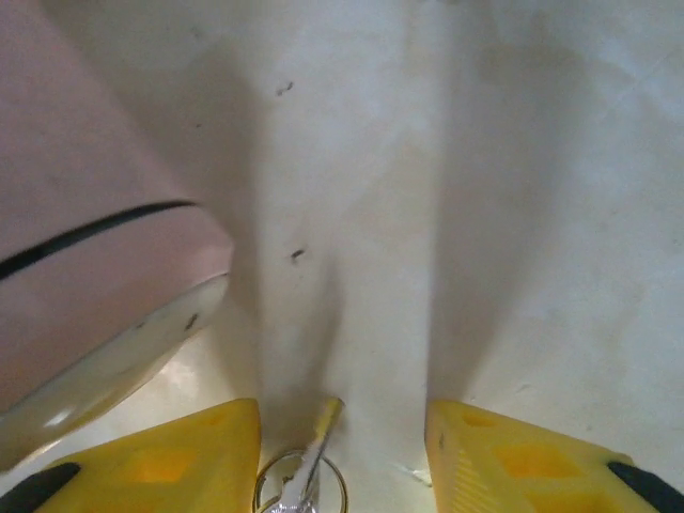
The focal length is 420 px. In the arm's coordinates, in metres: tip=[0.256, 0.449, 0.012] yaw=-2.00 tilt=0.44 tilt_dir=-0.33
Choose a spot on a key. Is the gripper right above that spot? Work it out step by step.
Key: at (323, 430)
Spot straight below the gripper: (345, 417)
Gap right in the picture ≈ -0.005 m
Gap up in the picture ≈ -0.003 m
Picture right, in the arm's axes = (cos(yaw), sin(yaw)) = (cos(-2.00), sin(-2.00)) = (-0.416, -0.909)
Picture up, in the arm's axes = (-sin(yaw), cos(yaw)) = (0.909, -0.416)
Move = gap right * picture right + gap up * picture up = -0.005 * (-0.416, -0.909) + (-0.003) * (0.909, -0.416) = (-0.001, 0.006) m
Goal = tip + move = (0.256, 0.449) + (-0.001, 0.006) = (0.255, 0.455) m
Length of the move = sqrt((-0.001)^2 + 0.006^2) = 0.006 m
Lined up (within 0.02 m)? 0.006 < 0.02, so yes
